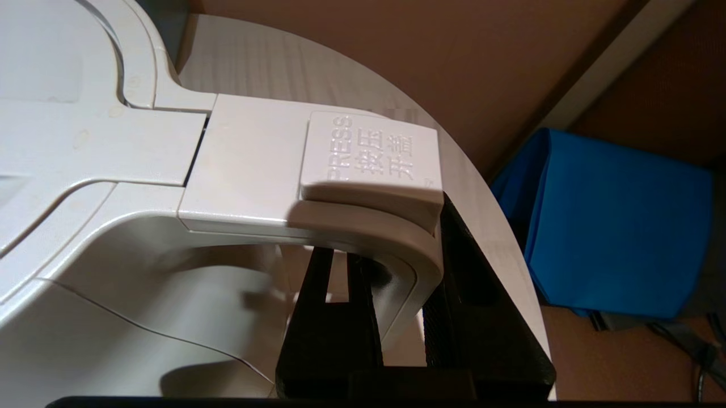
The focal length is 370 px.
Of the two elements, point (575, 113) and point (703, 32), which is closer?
point (703, 32)

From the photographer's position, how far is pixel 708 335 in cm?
51.2

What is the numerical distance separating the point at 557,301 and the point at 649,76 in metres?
0.307

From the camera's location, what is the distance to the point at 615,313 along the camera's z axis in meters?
0.515

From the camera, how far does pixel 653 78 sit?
0.450m

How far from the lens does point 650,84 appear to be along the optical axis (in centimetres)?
45.8

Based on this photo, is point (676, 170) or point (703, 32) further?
point (676, 170)

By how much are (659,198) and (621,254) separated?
0.095m

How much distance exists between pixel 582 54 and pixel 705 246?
1.075 feet

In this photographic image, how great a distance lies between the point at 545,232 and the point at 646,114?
8.62 inches

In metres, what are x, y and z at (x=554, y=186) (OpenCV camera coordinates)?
(0.247, -0.026, 0.472)

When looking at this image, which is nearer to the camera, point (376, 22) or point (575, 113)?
point (376, 22)

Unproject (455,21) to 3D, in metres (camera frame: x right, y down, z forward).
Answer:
(0.098, -0.197, 0.387)

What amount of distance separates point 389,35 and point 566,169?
28.5 centimetres

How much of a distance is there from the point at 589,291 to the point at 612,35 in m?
0.321

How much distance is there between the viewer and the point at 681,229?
0.503 m

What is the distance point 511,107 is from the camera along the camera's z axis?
52.7cm

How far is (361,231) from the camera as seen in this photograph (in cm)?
7.8

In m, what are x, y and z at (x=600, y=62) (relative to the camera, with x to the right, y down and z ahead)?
(0.295, -0.181, 0.451)

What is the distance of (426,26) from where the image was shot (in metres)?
0.390

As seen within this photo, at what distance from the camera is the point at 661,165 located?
0.501m
